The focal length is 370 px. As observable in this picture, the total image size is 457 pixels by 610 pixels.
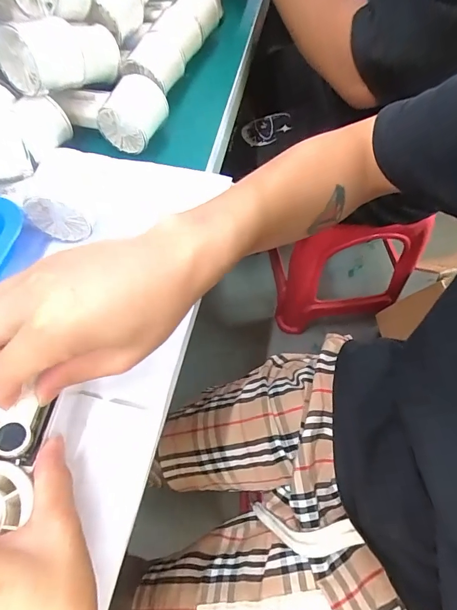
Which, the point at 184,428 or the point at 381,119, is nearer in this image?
the point at 381,119

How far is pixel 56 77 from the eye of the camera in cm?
37.0

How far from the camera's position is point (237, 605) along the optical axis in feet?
1.257

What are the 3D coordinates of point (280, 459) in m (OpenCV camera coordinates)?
(0.062, 0.182, 0.436)

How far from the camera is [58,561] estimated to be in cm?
16.5

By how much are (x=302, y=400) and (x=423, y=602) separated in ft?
0.672

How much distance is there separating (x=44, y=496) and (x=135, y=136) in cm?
33.8

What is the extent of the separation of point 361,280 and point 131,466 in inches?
43.57

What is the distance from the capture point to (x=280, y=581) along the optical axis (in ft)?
1.247

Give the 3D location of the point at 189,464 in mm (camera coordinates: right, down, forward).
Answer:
(-49, 202, 468)

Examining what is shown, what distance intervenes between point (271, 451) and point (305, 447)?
0.167 ft

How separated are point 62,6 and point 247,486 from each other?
565 millimetres

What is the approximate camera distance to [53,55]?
0.352 m

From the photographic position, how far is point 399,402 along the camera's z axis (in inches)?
14.28

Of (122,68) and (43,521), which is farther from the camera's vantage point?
(122,68)

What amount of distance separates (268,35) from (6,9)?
53.4 cm

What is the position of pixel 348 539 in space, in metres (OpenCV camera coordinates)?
(0.119, 0.232, 0.366)

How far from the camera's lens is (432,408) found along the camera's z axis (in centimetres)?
32.7

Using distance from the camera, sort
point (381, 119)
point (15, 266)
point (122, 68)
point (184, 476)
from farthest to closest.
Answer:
point (184, 476) > point (122, 68) > point (15, 266) > point (381, 119)

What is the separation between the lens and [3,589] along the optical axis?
14.7 centimetres

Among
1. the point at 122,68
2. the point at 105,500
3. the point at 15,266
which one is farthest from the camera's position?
the point at 122,68

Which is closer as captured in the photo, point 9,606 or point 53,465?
point 9,606

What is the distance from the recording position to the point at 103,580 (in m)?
0.220
